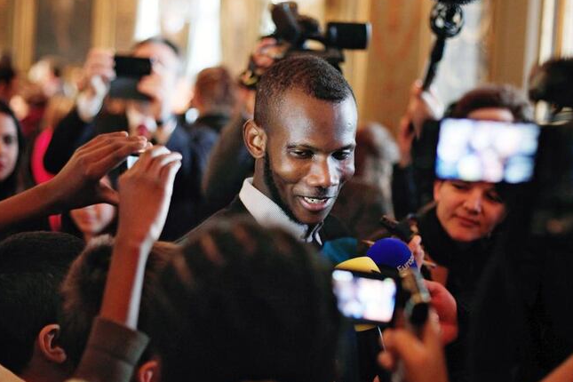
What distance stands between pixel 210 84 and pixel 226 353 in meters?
3.91

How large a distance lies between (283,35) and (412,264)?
1.19 m

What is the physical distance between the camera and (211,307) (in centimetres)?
135

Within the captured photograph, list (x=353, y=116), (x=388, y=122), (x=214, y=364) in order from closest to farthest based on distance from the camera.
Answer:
(x=214, y=364) < (x=353, y=116) < (x=388, y=122)

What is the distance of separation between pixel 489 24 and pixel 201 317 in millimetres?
4627

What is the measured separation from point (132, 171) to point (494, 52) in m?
4.03

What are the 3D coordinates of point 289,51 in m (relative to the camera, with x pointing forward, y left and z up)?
(3.33, -0.01, 0.42)

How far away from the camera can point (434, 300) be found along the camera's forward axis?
219 cm

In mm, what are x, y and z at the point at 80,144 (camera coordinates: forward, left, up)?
(3979, 742, 168)

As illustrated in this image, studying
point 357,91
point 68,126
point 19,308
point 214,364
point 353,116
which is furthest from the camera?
point 357,91

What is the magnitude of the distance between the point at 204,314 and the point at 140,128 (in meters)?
3.01

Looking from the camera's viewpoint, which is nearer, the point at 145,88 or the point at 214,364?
the point at 214,364

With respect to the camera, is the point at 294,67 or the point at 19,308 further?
the point at 294,67

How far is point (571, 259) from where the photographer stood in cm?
161

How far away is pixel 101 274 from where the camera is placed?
6.04 feet

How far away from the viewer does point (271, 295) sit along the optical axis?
1362 millimetres

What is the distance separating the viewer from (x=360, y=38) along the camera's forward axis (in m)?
3.22

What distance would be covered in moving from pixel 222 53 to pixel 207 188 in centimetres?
1272

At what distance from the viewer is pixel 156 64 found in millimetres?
4599

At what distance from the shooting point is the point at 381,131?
496cm

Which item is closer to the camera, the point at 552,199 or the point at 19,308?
the point at 552,199

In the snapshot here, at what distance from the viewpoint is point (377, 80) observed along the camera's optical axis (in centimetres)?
699

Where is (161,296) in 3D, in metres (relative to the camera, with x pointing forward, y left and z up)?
(1.43, 0.16, -0.14)
